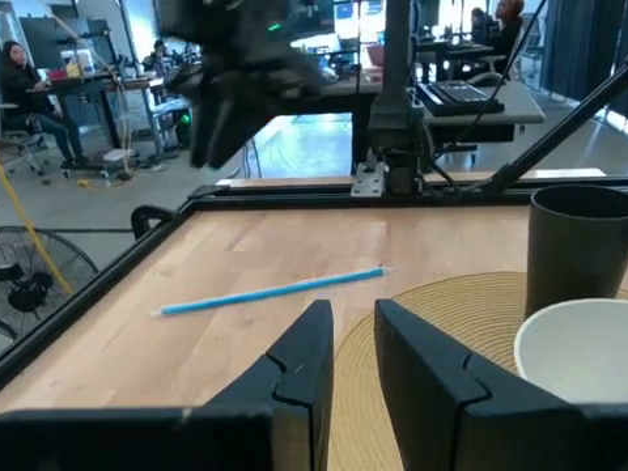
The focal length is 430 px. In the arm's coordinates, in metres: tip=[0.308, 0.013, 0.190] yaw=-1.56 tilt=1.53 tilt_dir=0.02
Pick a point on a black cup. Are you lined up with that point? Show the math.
Black cup: at (567, 221)
Where the gripper would land if lowered vertically: below the picture
Gap right in the picture ≈ 0.171 m
Gap up in the picture ≈ 0.195 m
Picture right, in the arm's axes = (cos(yaw), sin(yaw)) = (cos(-1.56), sin(-1.56)) = (0.011, -1.000)
Picture up, in the arm's axes = (-sin(yaw), cos(yaw)) = (1.000, 0.011)
Move = gap right × picture right + gap up × picture up = 0.171 × (0.011, -1.000) + 0.195 × (1.000, 0.011) = (0.197, -0.169) m
Target = tip + move = (0.308, 0.013) + (0.197, -0.169) = (0.505, -0.156) m
Distance to move = √(0.197² + (-0.169)²) = 0.260 m
Lined up (within 0.02 m)? 0.260 ≥ 0.02, so no
